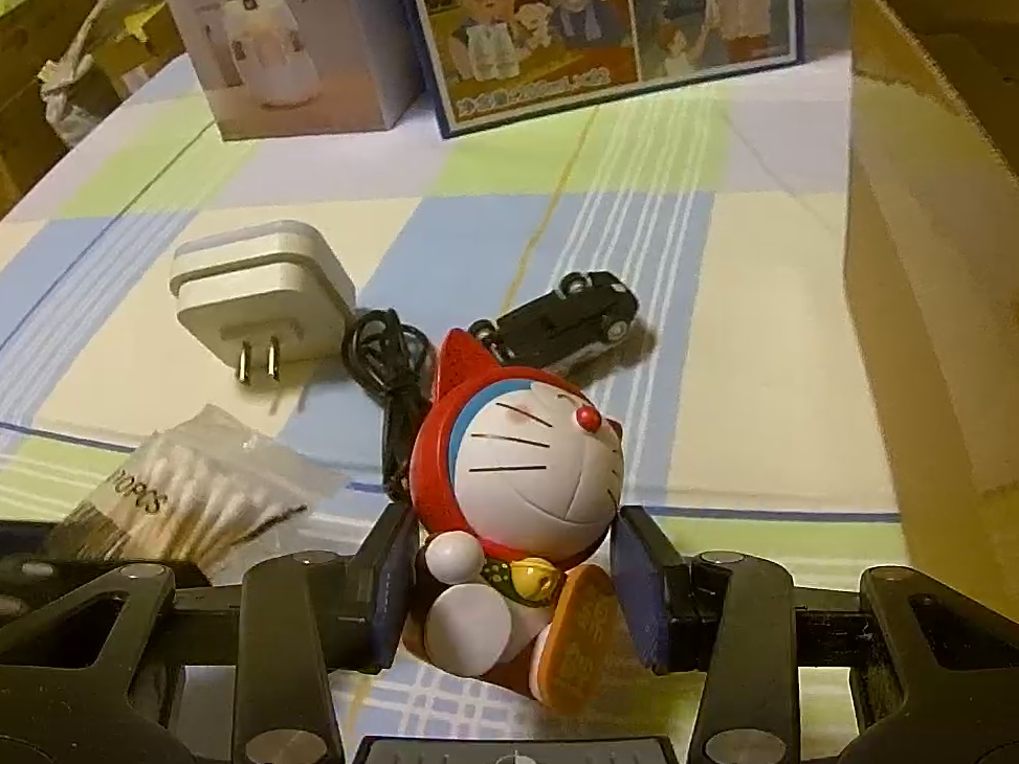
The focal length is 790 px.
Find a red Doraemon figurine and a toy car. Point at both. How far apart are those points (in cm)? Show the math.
Red Doraemon figurine: pixel (513, 454), depth ~ 13.1 cm
Toy car: pixel (577, 322), depth ~ 27.3 cm
Difference across the image ~ 3.3 cm
Depth difference = 27.3 - 13.1 = 14.2 cm
Distance = sqrt(difference across the image**2 + depth difference**2) = sqrt(3.3**2 + 14.2**2) = 14.6 cm
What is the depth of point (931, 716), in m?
0.057
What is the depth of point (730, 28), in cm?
40.9
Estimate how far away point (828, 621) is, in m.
0.084
